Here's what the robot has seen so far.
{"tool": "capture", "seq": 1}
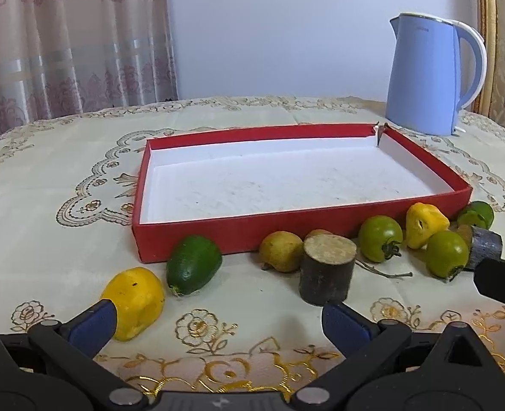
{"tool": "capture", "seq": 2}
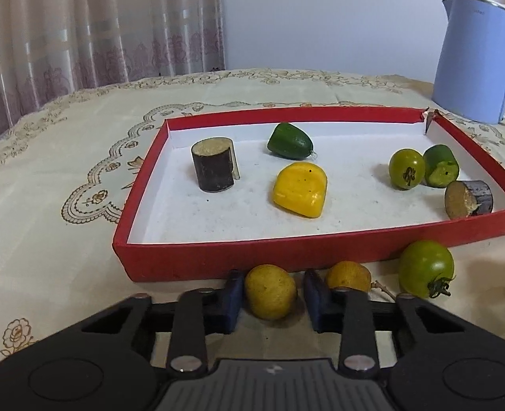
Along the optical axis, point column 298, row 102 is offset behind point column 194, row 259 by 0.26 m.
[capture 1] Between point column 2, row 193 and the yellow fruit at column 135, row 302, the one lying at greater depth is point column 2, row 193.
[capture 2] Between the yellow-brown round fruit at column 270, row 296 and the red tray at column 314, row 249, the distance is 0.04 m.
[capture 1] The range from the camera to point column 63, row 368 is 0.06 m.
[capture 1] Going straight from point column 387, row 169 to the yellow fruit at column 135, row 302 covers 0.33 m.
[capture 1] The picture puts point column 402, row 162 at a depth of 0.38 m.
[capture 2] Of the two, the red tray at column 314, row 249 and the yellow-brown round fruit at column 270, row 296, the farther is the red tray.
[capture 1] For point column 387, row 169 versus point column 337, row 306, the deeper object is point column 387, row 169.
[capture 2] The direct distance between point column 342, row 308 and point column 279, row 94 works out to 0.42 m.
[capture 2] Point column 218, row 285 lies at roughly 0.17 m from the camera.
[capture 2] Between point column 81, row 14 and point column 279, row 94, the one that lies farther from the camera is point column 81, row 14.
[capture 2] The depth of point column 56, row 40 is 0.63 m.
